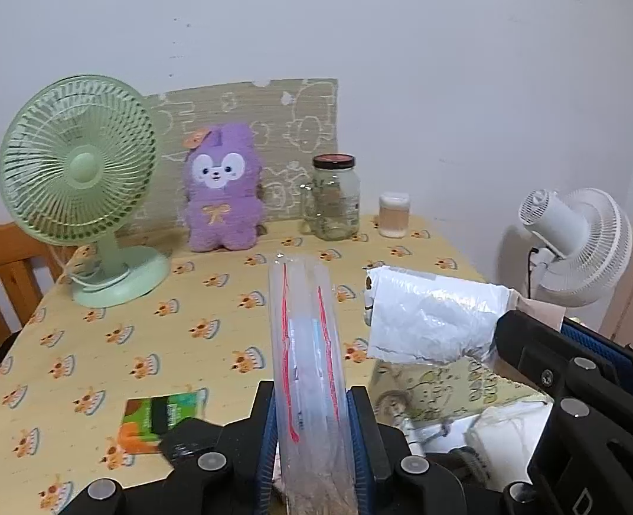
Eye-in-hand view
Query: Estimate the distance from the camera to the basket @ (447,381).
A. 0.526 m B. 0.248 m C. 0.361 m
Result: B.
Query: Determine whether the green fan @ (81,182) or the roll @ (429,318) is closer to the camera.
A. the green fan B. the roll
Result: B.
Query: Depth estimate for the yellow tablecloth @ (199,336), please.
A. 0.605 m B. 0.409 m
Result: B.
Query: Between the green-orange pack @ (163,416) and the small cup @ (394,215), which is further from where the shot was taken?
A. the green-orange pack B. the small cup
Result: B.
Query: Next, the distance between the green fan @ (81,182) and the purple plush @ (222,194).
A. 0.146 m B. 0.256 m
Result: B.
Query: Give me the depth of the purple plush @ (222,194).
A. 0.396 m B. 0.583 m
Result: B.
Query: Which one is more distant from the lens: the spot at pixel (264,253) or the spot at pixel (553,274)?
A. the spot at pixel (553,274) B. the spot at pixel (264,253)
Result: A.
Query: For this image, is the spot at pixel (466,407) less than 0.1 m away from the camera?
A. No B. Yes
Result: A.
